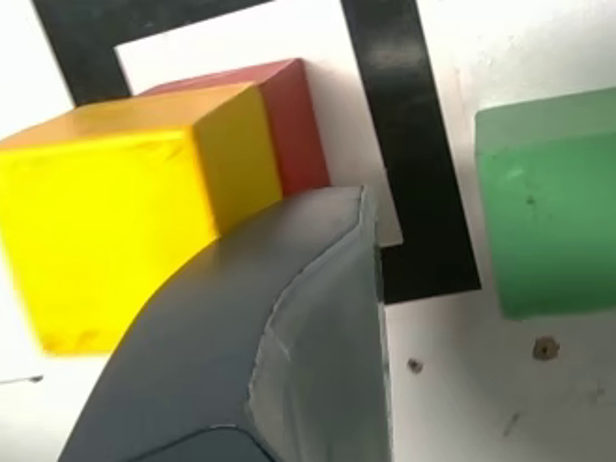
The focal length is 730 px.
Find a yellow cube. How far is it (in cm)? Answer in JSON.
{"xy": [107, 193], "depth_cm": 11.9}
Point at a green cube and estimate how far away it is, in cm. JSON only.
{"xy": [579, 176], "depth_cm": 14.8}
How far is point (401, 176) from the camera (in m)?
0.196
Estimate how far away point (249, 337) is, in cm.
8.7
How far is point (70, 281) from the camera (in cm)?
12.7
